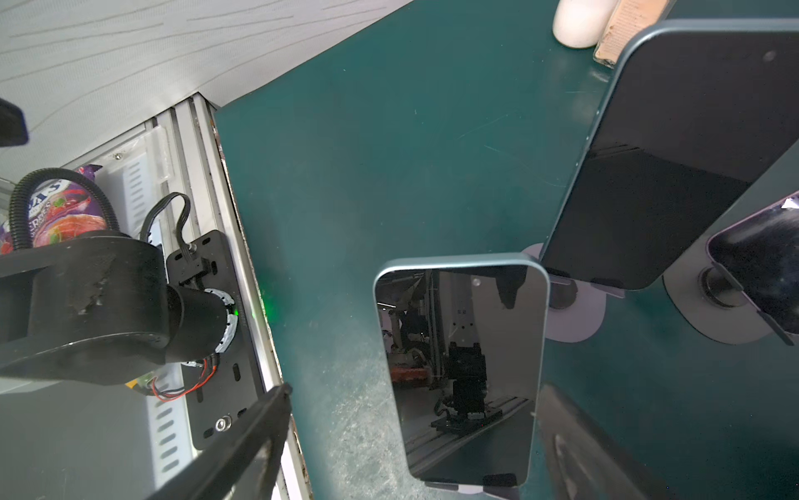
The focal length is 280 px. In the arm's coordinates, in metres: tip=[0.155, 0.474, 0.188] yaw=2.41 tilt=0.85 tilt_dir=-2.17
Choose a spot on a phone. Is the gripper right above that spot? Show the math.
Phone: pixel (697, 122)
Spot straight below the gripper: (425, 388)
Error right in the picture ~ 0.116 m
Error up in the picture ~ 0.094 m
Picture right, in the arm's axes = (cos(yaw), sin(yaw)) = (cos(2.41), sin(2.41)) = (-0.744, 0.668)
Picture up, in the arm's axes = (-sin(yaw), cos(yaw)) = (-0.668, -0.744)
Move = error right * picture right + error up * picture up = 0.116 * (-0.744, 0.668) + 0.094 * (-0.668, -0.744) = (-0.149, 0.008) m
Goal = tip + move = (0.155, 0.474) + (-0.149, 0.008) = (0.006, 0.482) m
Length of the move = sqrt((-0.149)**2 + 0.008**2) = 0.149 m
Lined up (within 0.02 m)? 0.149 >= 0.02, so no
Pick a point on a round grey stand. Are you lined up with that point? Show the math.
Round grey stand: pixel (733, 325)
Spot straight below the gripper: (425, 388)
Error right in the picture ~ 0.240 m
Error up in the picture ~ 0.032 m
Picture right, in the arm's axes = (cos(yaw), sin(yaw)) = (cos(2.41), sin(2.41)) = (-0.744, 0.668)
Picture up, in the arm's axes = (-sin(yaw), cos(yaw)) = (-0.668, -0.744)
Move = error right * picture right + error up * picture up = 0.240 * (-0.744, 0.668) + 0.032 * (-0.668, -0.744) = (-0.200, 0.137) m
Goal = tip + move = (0.155, 0.474) + (-0.200, 0.137) = (-0.045, 0.611) m
Length of the move = sqrt((-0.200)**2 + 0.137**2) = 0.242 m
Lined up (within 0.02 m)? 0.242 >= 0.02, so no
